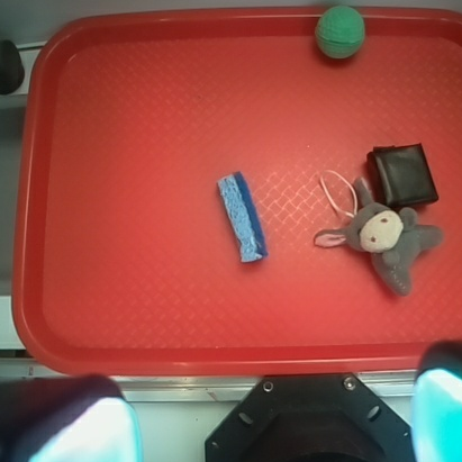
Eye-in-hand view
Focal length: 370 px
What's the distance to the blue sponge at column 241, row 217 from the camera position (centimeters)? 27.2 centimeters.
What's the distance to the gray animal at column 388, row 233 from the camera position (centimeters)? 25.8 centimeters.
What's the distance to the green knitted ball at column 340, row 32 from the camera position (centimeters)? 28.8 centimeters.
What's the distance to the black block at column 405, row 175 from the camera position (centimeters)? 27.4 centimeters.
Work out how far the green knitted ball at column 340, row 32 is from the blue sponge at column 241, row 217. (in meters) 0.168 meters.
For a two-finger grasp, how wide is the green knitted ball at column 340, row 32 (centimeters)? 4.0 centimeters.
